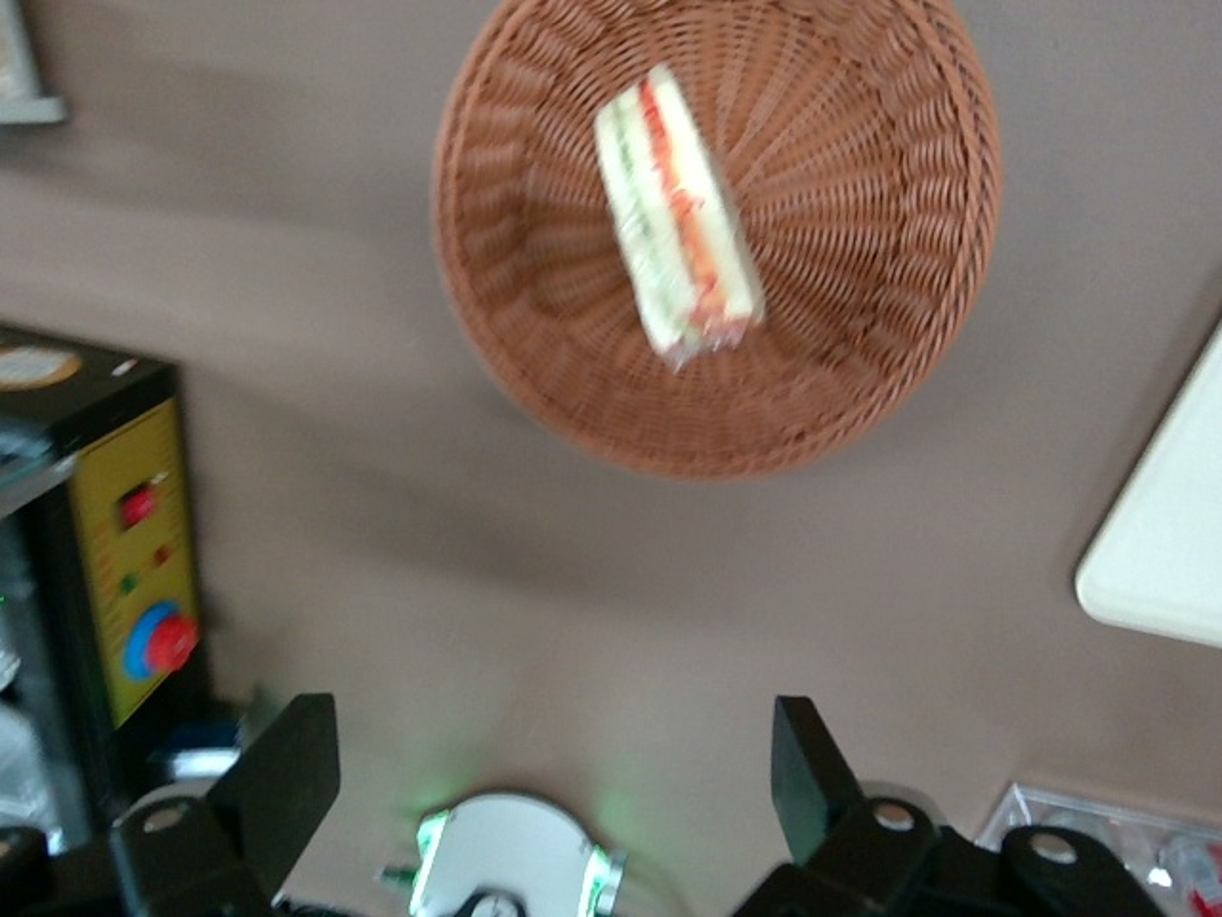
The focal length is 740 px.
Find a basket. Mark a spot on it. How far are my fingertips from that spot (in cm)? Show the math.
Where the fingertips would meet: pixel (561, 705), depth ≈ 16.3 cm
Basket: pixel (898, 365), depth ≈ 41.1 cm
Ahead = object depth − fingertip depth = 41.1 − 16.3 = 24.8 cm
Right of the fingertips ≈ 16.9 cm
Down from the fingertips ≈ -10.9 cm
Distance = √(ahead² + right² + down²) = √(24.8² + 16.9² + (-10.9)²) = 31.9 cm
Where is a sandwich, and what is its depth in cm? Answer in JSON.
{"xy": [678, 222], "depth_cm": 35.0}
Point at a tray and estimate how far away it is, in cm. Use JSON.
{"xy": [1169, 535], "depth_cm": 49.1}
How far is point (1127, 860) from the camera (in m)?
0.622
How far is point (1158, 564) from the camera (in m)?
0.501
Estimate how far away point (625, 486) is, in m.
0.526
